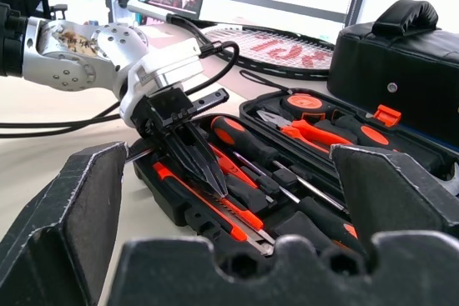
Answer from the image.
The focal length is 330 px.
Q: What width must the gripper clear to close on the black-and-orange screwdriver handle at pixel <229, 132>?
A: Roughly 2.3 centimeters
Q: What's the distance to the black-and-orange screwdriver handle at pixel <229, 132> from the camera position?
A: Roughly 35.9 centimeters
